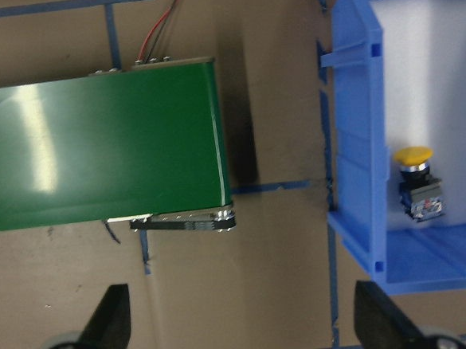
Looking at the gripper, is the yellow button near [410, 155] off to its left or its right? Return JSON.
Answer: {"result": "right"}
up or down in the picture so the gripper points at the yellow button near [410, 155]
Return JSON.
Answer: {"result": "up"}
remaining TCP advance to the yellow button near [410, 155], in centimeters? Return JSON.
Answer: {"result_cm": 24.7}
